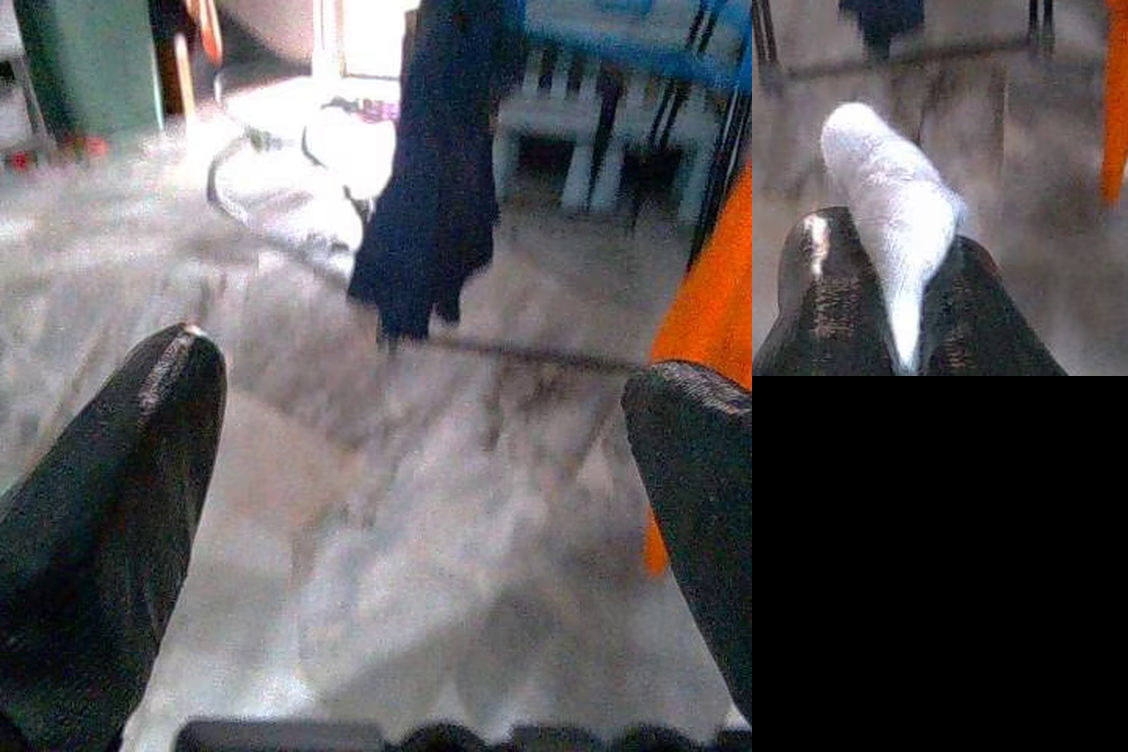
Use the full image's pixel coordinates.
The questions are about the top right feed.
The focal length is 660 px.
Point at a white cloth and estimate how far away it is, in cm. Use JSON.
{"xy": [886, 199], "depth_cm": 7.5}
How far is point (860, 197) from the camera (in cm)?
7.8
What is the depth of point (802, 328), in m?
0.067
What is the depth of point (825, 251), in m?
0.078
